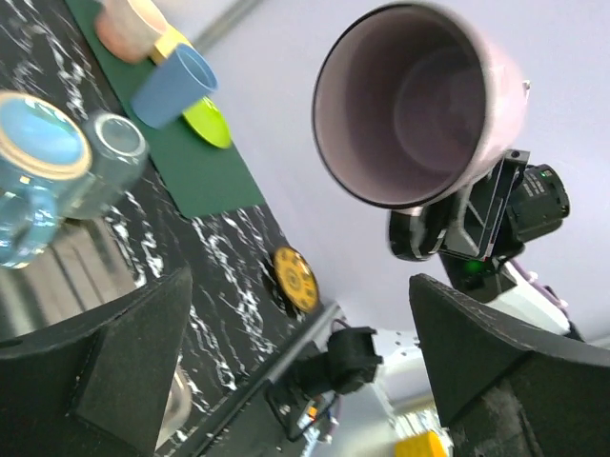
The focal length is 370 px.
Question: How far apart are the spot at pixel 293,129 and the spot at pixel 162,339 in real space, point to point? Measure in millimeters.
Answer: 813 millimeters

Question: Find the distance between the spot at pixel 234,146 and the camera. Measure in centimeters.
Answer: 86.5 centimeters

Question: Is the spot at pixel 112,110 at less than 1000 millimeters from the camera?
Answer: yes

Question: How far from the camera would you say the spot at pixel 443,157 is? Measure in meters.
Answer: 0.209 meters

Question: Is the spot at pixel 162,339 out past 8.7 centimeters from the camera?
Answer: yes

